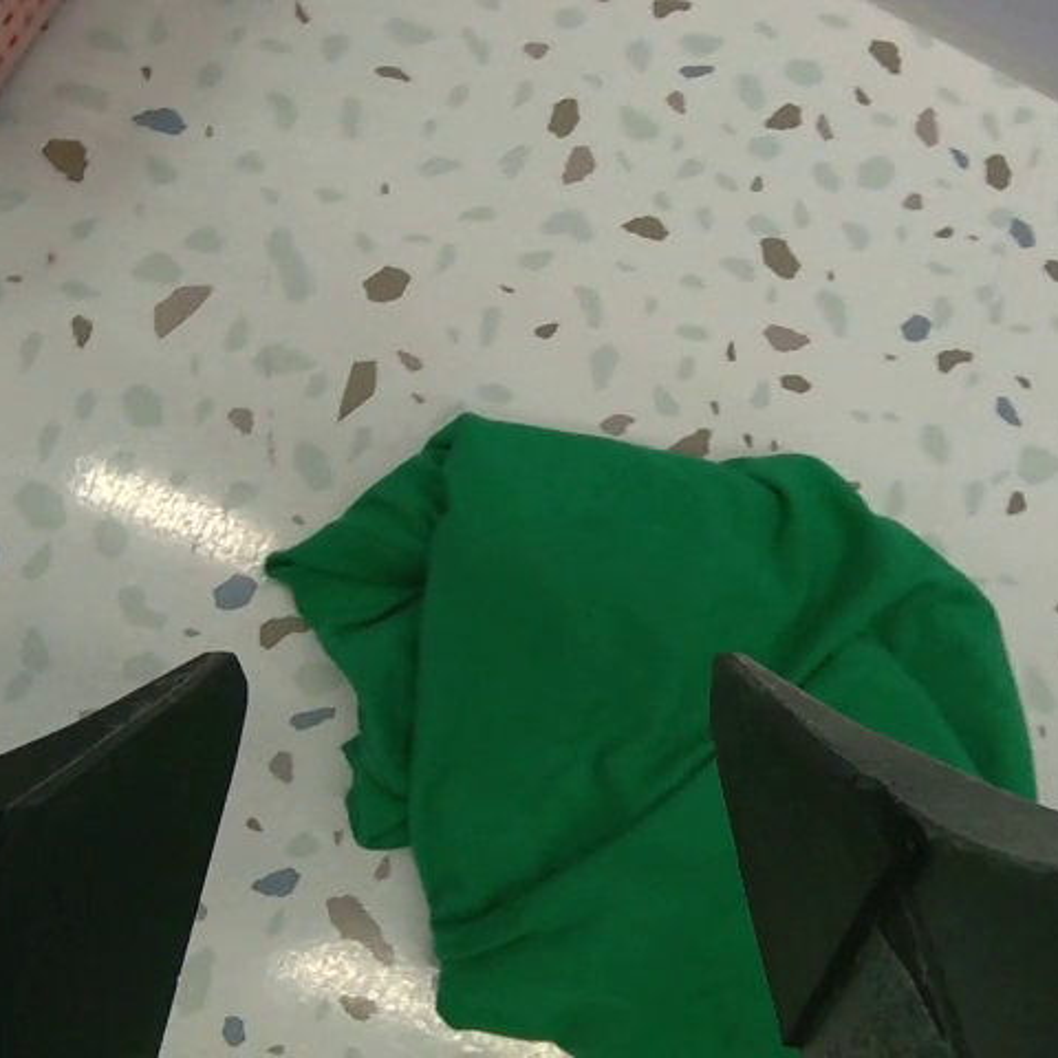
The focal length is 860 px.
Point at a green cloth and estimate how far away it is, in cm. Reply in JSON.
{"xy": [523, 605], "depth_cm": 27.9}
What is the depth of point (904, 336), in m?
0.385
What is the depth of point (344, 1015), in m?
0.297
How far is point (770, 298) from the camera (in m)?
0.375
